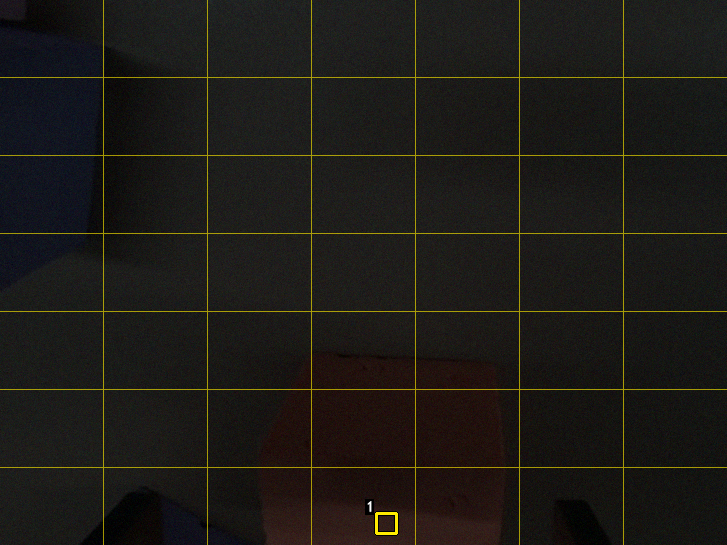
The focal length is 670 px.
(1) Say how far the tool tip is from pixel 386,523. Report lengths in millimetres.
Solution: 9 millimetres
